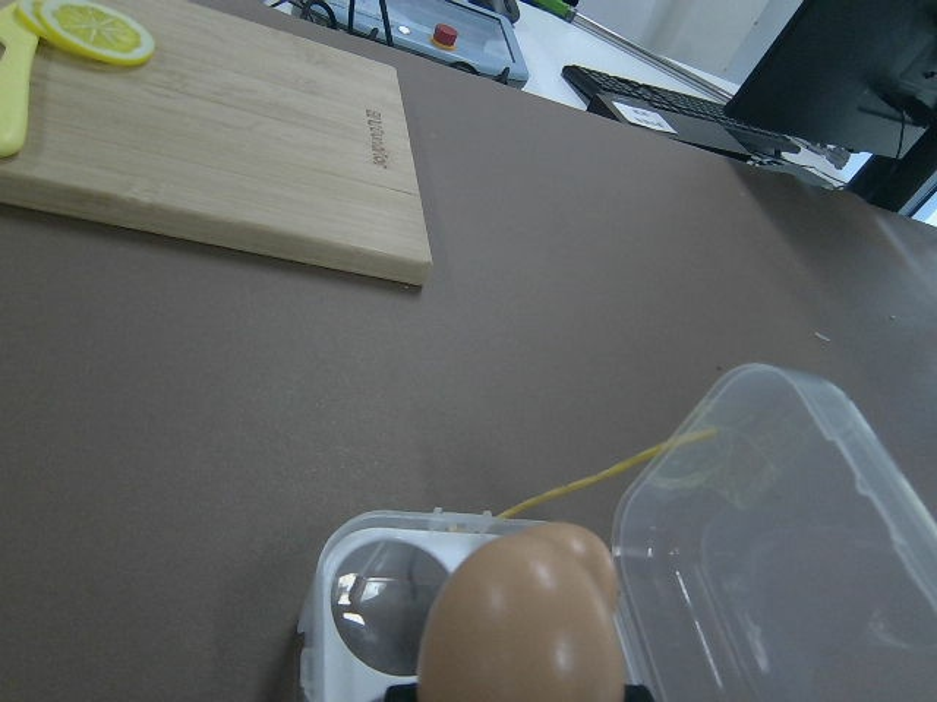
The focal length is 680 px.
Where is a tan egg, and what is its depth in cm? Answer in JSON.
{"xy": [519, 629], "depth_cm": 13.3}
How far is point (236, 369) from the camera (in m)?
0.284
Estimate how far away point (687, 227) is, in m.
0.568
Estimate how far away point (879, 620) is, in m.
0.201
